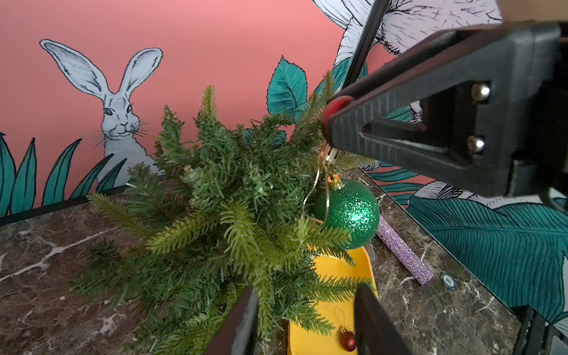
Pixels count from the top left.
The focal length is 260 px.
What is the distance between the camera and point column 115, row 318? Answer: 44.0 cm
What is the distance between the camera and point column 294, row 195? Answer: 21.4 cm
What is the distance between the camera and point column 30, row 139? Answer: 48.1 cm
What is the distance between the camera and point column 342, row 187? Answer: 21.8 cm
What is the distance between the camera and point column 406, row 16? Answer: 65.6 cm
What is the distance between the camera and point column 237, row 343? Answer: 7.4 cm
